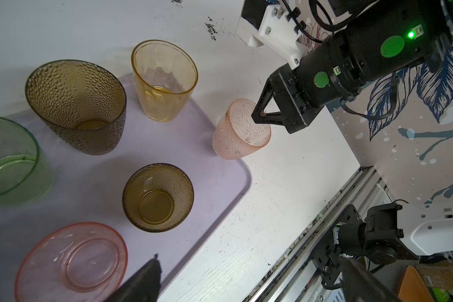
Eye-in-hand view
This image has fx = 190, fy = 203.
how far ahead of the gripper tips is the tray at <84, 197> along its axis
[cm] 13.6
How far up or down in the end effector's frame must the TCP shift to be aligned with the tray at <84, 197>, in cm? down: 6.0
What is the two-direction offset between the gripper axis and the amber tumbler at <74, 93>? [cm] left: 20.7 and up: 5.4
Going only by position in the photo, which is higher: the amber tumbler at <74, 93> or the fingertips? the amber tumbler at <74, 93>
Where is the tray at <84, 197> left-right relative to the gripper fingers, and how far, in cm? left: 21.1
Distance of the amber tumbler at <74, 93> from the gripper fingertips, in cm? 27.6
